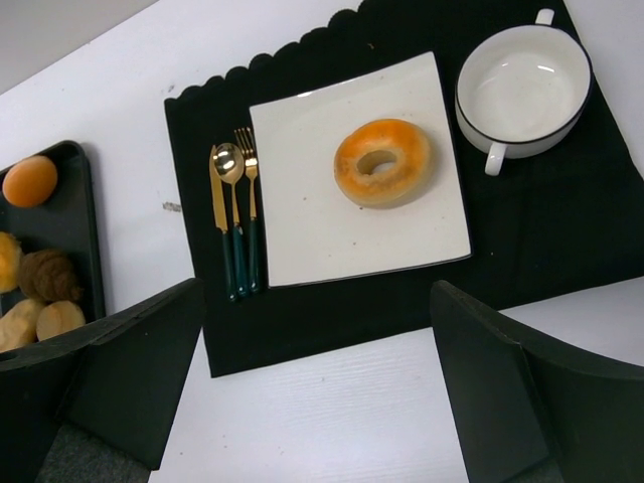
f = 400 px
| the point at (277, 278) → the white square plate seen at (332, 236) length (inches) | 2.9 |
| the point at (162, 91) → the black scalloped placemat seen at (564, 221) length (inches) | 20.3 |
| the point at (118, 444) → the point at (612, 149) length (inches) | 16.1 |
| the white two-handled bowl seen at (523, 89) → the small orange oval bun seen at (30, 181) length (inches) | 25.0 |
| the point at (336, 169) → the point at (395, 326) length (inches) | 6.5 |
